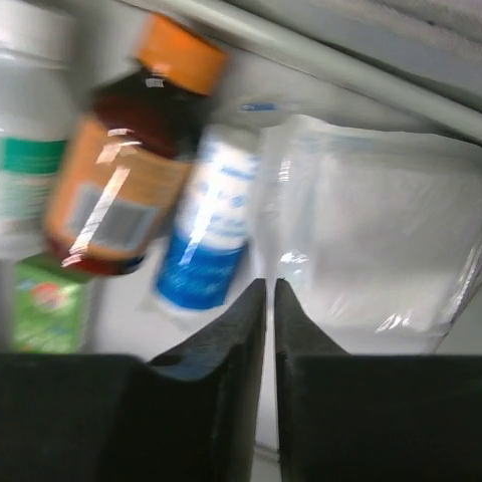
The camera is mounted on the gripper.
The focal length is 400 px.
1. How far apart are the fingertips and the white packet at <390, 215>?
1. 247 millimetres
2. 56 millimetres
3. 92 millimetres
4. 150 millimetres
2
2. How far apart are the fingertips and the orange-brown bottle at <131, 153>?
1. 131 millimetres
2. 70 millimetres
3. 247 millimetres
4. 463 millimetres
2
